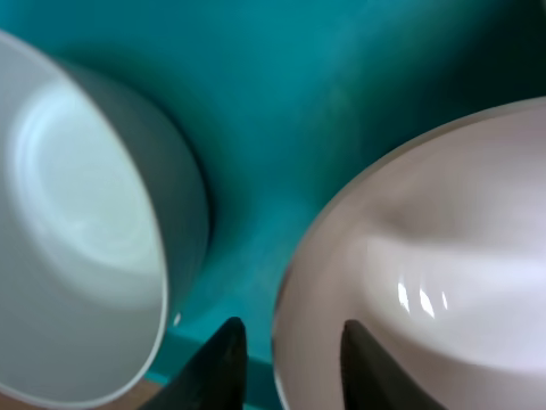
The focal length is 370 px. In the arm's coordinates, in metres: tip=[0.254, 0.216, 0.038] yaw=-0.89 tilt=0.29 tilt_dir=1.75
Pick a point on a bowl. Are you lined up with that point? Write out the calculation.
Bowl: pixel (71, 220)
Spot straight below the gripper: (319, 271)
Error right in the picture ≈ -0.110 m
Error up in the picture ≈ 0.008 m
Picture right, in the arm's axes = (cos(yaw), sin(yaw)) = (cos(-0.89), sin(-0.89)) = (0.629, -0.777)
Picture up, in the arm's axes = (-sin(yaw), cos(yaw)) = (0.777, 0.629)
Move = error right * picture right + error up * picture up = -0.110 * (0.629, -0.777) + 0.008 * (0.777, 0.629) = (-0.063, 0.091) m
Goal = tip + move = (0.254, 0.216) + (-0.063, 0.091) = (0.191, 0.307) m
Length of the move = sqrt((-0.063)^2 + 0.091^2) = 0.111 m
Lined up (within 0.02 m)? 0.111 >= 0.02, so no
